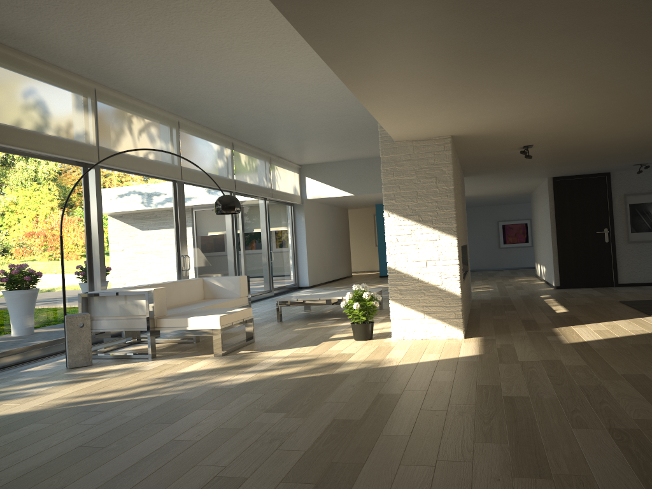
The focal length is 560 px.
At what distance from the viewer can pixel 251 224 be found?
36.8 ft

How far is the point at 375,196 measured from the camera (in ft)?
46.8

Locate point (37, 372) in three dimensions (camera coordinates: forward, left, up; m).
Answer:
(4.97, 2.54, -1.19)

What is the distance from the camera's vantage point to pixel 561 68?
3.47 m

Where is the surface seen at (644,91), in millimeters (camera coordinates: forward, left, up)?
(4168, -2353, 1077)

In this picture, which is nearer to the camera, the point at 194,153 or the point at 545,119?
the point at 545,119

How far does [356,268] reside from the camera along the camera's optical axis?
2098 centimetres

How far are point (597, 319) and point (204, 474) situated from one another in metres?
5.06

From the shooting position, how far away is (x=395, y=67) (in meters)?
3.25

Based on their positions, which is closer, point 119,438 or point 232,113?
point 119,438

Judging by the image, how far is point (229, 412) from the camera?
11.0 ft

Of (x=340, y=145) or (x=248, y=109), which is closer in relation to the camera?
(x=248, y=109)

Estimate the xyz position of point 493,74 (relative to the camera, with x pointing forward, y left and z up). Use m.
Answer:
(3.52, -1.04, 1.01)

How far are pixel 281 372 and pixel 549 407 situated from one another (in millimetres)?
2037

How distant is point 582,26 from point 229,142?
7.93 metres

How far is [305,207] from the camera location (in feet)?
46.1

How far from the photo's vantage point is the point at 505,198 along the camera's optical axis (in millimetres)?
14262

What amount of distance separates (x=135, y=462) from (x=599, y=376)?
2857 mm

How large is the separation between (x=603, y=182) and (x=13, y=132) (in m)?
8.83

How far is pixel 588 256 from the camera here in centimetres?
972

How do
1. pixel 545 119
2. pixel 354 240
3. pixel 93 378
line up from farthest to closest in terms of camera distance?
1. pixel 354 240
2. pixel 545 119
3. pixel 93 378

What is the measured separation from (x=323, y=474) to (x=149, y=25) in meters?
4.31

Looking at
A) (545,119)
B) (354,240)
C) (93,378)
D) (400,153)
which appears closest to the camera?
(93,378)
